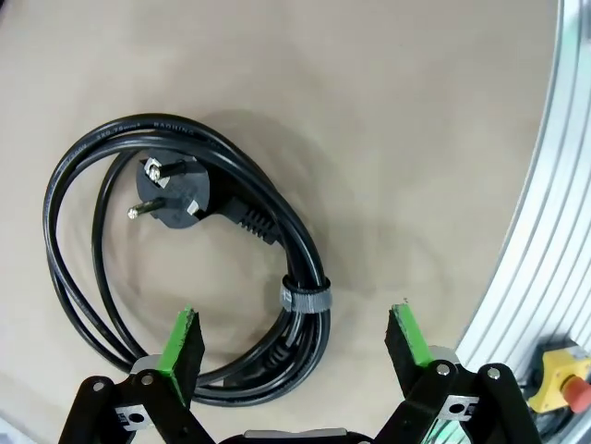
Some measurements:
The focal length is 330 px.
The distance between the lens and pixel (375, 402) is 0.199 m.
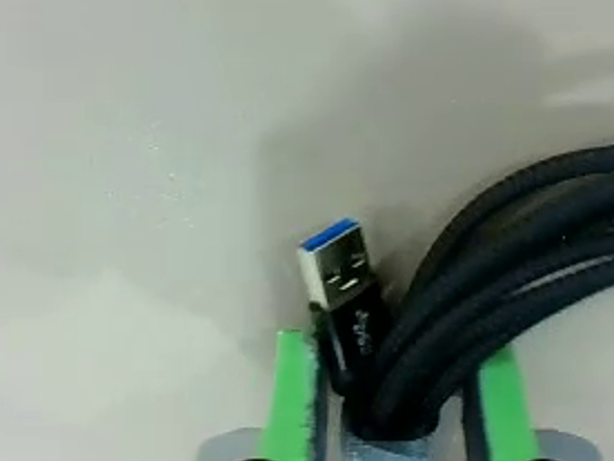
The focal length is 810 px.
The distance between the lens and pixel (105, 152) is 0.148 m.
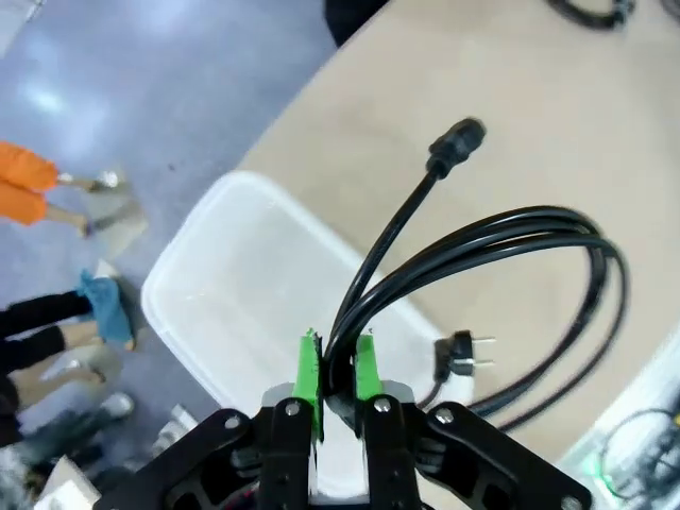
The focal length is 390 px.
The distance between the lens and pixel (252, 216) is 0.474 m.
